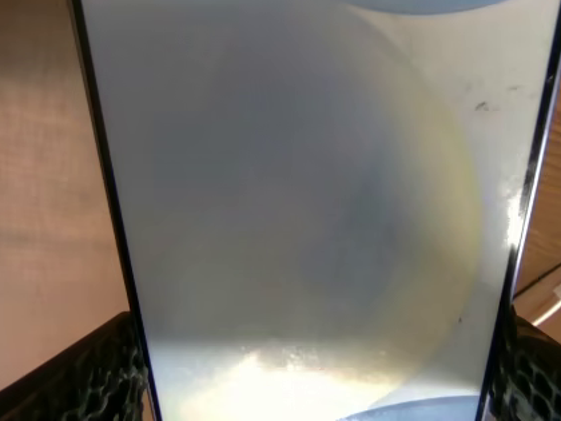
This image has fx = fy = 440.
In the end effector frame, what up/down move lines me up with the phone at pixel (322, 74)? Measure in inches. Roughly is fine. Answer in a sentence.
Offset is 2 inches up.
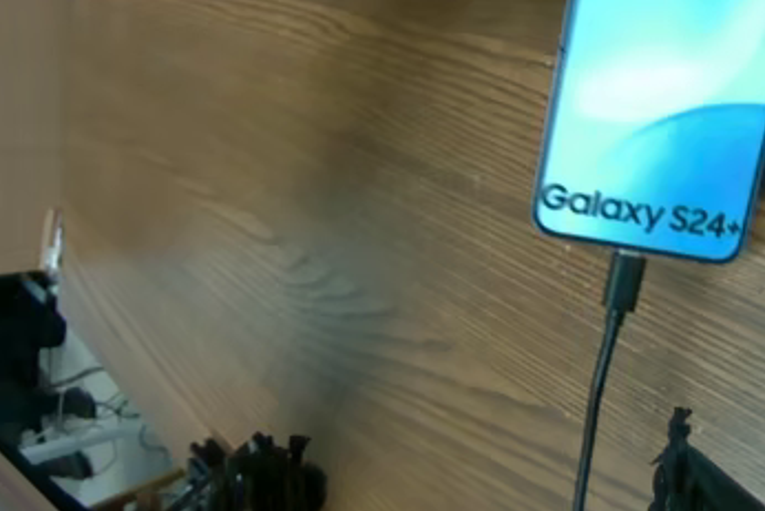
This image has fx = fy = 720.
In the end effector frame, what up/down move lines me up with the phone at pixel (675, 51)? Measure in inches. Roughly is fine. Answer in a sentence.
Offset is 1 inch up.
